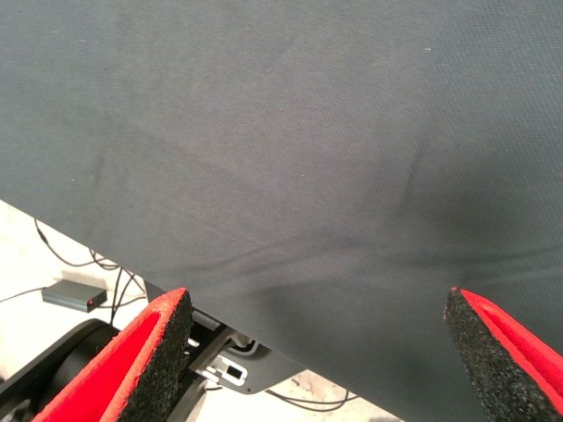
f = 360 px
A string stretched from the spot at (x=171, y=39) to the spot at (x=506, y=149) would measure 0.119 metres.
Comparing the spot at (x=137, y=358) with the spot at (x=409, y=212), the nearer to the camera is the spot at (x=137, y=358).
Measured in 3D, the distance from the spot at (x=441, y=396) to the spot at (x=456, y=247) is 0.061 metres.
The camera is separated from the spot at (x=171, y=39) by 0.129 metres.
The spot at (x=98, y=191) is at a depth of 0.154 metres.
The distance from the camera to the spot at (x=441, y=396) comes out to 0.135 metres.
